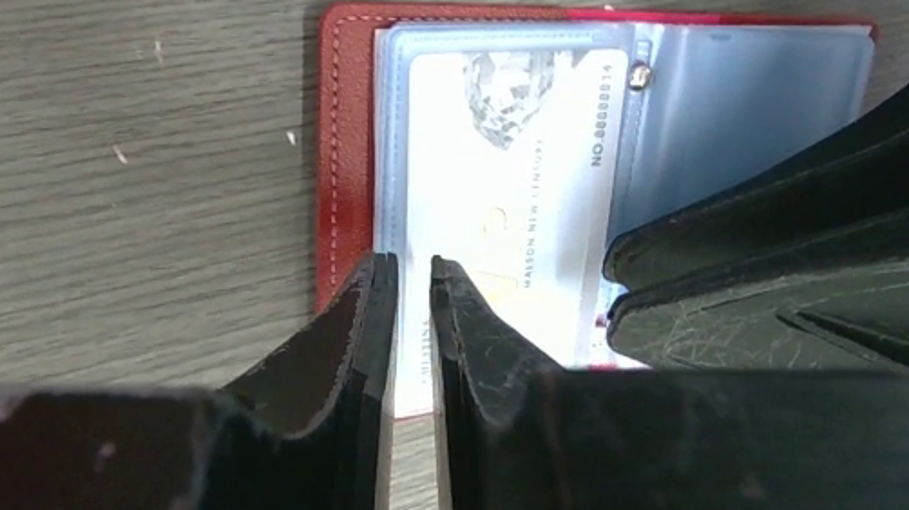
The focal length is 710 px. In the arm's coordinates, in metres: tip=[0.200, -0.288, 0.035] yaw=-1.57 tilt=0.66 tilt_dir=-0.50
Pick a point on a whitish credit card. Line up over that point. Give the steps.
Whitish credit card: at (511, 132)
Spot straight below the gripper: (385, 247)
Offset right in the picture ≈ 0.030 m
Offset up in the picture ≈ 0.025 m
Picture right, in the arm's axes = (cos(yaw), sin(yaw)) = (cos(-1.57), sin(-1.57)) = (0.001, -1.000)
Picture up, in the arm's axes = (-sin(yaw), cos(yaw)) = (1.000, 0.001)
Move = offset right * picture right + offset up * picture up = 0.030 * (0.001, -1.000) + 0.025 * (1.000, 0.001) = (0.025, -0.030) m
New position = tip + move = (0.200, -0.288) + (0.025, -0.030) = (0.225, -0.318) m
Distance to move = sqrt(0.025^2 + (-0.030)^2) = 0.039 m
Lined up before moving (within 0.02 m)? 0.039 >= 0.02, so no
